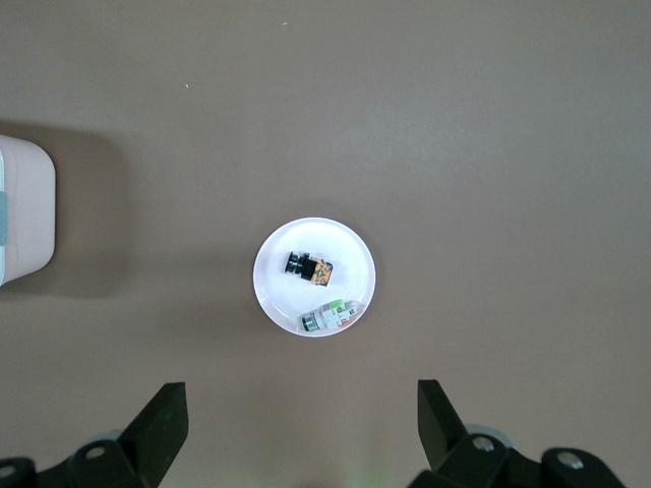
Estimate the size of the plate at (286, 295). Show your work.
Physical size ≈ 18.5 cm
Opposite edges: (253, 277), (374, 277)
Size in the image = 374 − 253 = 121 px
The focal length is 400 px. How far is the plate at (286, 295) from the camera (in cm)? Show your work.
Distance from the camera = focal length × physical size ÷ size in the image = 400 × 18.5 ÷ 121 = 61.2 cm
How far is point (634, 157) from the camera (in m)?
0.58
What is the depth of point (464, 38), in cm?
56.3
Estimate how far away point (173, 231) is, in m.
0.60
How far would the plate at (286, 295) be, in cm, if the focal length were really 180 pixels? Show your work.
Distance from the camera = focal length × physical size ÷ size in the image = 180 × 18.5 ÷ 121 = 27.5 cm
